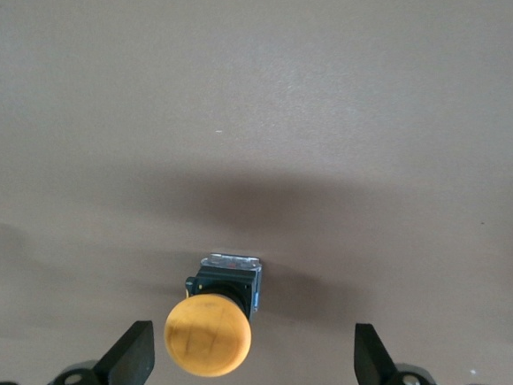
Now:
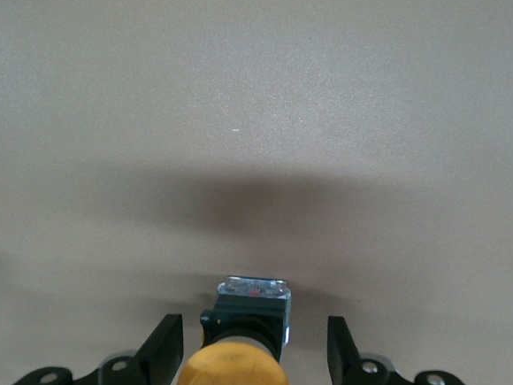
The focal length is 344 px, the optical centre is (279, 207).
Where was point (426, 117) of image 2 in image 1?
[377, 124]
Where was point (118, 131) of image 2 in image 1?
[120, 130]
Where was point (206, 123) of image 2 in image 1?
[194, 125]
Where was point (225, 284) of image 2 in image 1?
[208, 259]
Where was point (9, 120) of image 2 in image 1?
[28, 119]
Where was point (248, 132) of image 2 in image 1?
[229, 133]
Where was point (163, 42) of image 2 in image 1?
[159, 57]
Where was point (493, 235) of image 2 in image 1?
[432, 223]
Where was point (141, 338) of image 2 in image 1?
[137, 305]
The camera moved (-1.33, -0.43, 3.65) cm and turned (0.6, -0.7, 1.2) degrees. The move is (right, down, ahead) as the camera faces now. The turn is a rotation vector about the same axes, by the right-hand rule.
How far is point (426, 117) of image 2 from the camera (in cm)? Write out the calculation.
Match in image 1: (377, 124)
Lens distortion: small
Corrected for the turn = (377, 124) rotated by (-0.6, 0.7, -1.2) degrees = (380, 125)
Shift in x = 380 - 426 = -46 px
Pixels from centre = 380 - 279 = 101 px
Depth = (focal length * move right - pixels from centre * move ahead) / shift = (344 * (-1.33) - 101 * 3.65) / (-46) = (-457.52 - 368.65) / (-46) = -826.17 / (-46) = 18.0 cm
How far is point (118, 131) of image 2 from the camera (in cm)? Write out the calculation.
Match in image 1: (120, 130)
Lens distortion: small
Corrected for the turn = (120, 130) rotated by (-0.6, 0.7, -1.2) degrees = (124, 137)
Shift in x = 124 - 118 = 6 px, too small to triangulate
Estimated depth ~ 17.8 cm
